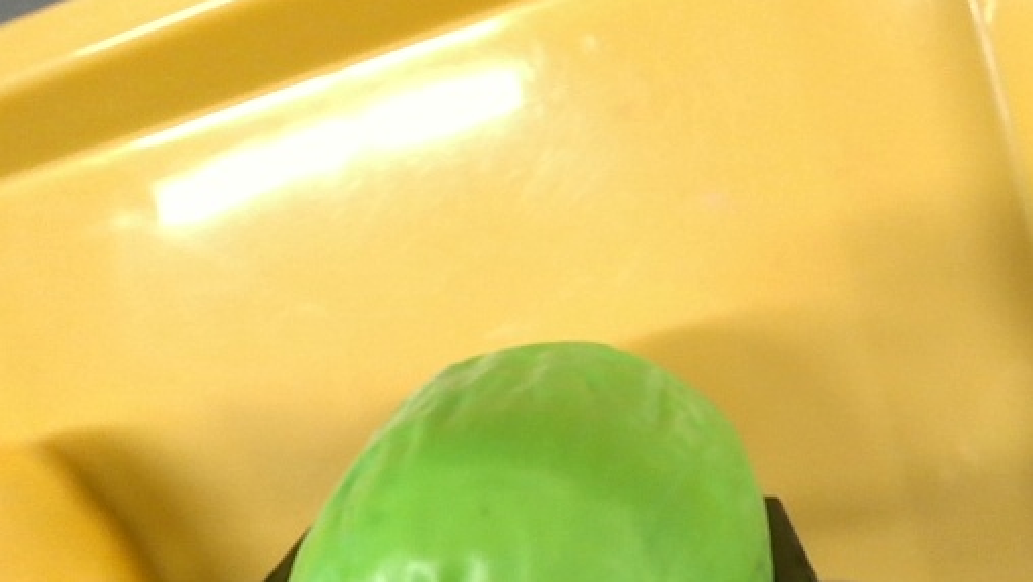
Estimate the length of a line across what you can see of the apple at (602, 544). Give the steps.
Physical size ≈ 6.7 cm
Edge pixels: (304, 544), (769, 544)
Size in the image = 769 - 304 = 465 px
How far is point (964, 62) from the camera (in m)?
0.169
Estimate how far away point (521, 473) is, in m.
0.104
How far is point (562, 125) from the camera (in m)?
0.185
